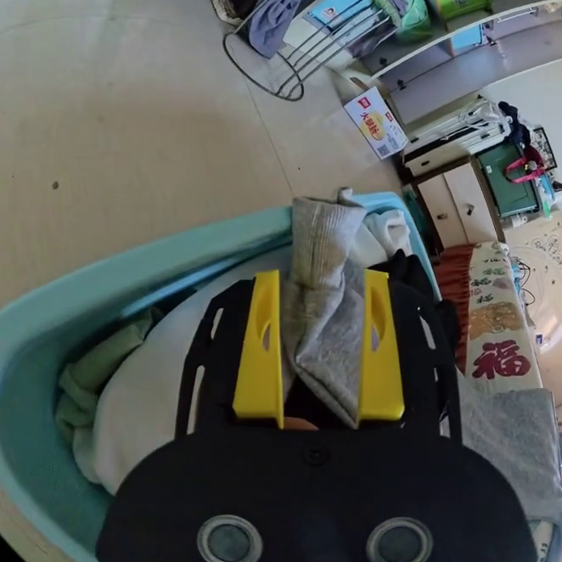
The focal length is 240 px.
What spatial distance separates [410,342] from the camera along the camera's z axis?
0.244ft

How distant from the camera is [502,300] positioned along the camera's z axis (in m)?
0.584

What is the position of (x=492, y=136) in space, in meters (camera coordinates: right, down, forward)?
(1.211, -0.853, 0.854)

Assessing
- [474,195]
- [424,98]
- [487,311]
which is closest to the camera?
[487,311]

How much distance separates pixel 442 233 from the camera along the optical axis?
3.974 ft

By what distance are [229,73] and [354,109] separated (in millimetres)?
741

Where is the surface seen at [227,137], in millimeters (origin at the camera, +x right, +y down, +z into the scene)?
(-147, -357, 537)

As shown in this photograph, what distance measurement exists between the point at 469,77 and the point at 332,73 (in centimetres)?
100.6

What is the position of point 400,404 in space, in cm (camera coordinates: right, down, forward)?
(3.3, 3.7, 5.8)

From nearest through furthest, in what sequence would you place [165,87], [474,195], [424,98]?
[165,87] < [474,195] < [424,98]

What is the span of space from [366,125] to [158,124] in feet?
3.521

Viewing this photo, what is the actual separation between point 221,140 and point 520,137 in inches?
65.84

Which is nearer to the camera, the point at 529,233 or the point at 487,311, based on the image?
the point at 487,311

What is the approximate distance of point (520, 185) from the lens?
906mm

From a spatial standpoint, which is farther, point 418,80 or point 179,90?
point 418,80

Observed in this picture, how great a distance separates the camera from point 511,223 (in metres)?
1.103

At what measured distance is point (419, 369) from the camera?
66 mm

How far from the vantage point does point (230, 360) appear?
79 mm

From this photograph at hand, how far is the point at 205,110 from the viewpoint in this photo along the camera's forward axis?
50.6cm

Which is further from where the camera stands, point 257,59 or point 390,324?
point 257,59

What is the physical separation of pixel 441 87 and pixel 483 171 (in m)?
0.724

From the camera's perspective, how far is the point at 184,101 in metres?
0.470

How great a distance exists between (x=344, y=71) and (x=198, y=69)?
1.158 meters
